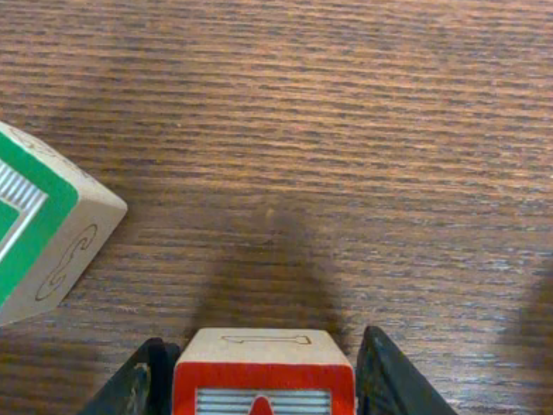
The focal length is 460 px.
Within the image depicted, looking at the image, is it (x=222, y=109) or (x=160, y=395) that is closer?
(x=160, y=395)

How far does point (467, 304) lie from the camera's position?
0.363 feet

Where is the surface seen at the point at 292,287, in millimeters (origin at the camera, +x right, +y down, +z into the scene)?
(4, 19, 110)

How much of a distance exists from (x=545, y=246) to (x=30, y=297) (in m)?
0.116

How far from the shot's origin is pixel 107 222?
103 mm

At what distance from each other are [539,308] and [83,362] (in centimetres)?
10.9

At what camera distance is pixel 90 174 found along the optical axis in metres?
0.111

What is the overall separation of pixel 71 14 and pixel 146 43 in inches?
0.85

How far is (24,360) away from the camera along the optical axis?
107mm

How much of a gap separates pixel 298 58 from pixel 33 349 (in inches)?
3.80

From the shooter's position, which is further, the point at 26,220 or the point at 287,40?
the point at 287,40

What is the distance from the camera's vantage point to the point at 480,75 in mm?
116

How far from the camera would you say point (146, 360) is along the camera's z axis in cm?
7.9

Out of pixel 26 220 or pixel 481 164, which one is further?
pixel 481 164

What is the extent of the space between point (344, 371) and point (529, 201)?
0.222 ft

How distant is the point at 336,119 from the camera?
0.374 feet

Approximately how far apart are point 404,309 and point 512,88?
2.40 inches

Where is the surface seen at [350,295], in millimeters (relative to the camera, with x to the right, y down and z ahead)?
(17, 21, 110)

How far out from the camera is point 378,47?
0.116m

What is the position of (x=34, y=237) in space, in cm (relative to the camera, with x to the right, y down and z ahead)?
(-4.3, 0.5, 8.0)

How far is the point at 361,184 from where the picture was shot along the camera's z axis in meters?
0.113
